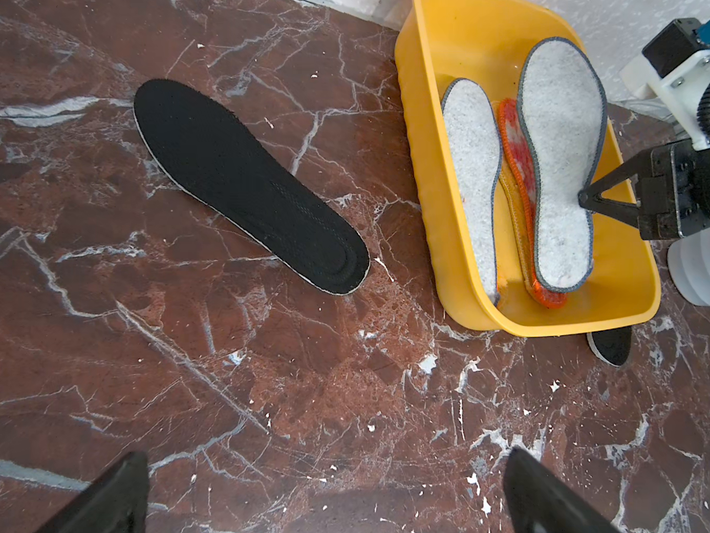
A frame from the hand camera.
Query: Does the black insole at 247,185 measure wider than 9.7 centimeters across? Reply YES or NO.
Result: NO
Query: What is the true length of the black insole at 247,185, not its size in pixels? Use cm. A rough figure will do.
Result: 24
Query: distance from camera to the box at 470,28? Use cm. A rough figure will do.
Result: 42
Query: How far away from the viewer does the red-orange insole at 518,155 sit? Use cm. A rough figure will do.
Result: 40
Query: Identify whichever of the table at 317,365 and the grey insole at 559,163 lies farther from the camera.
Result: grey insole
